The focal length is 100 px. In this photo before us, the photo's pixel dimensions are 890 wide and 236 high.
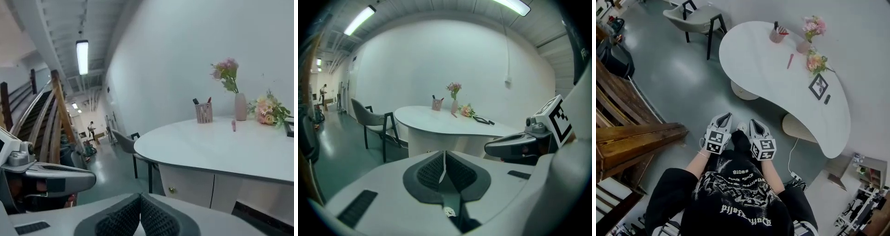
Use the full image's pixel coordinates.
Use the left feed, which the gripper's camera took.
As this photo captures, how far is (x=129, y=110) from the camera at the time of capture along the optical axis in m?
2.080

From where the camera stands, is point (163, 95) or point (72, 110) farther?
point (72, 110)

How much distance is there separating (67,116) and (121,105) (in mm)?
1318

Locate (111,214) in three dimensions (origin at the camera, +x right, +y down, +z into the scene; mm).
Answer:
(-25, 67, 51)

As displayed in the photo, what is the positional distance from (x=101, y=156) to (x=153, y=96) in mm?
2492

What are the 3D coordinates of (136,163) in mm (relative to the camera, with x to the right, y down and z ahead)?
(-192, 882, 1915)

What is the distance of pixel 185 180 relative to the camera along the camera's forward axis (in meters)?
0.291

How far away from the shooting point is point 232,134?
0.991 feet

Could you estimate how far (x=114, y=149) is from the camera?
318.1 cm

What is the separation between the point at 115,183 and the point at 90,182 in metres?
1.599

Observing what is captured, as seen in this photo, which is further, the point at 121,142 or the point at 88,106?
the point at 88,106

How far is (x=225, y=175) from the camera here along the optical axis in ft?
0.507

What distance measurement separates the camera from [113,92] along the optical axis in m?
2.754

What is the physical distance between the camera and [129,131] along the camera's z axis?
2.427 metres

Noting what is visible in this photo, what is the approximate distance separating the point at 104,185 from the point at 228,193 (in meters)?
1.671

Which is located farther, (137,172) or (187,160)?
(137,172)

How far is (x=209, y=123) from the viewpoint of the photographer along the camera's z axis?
0.509 meters
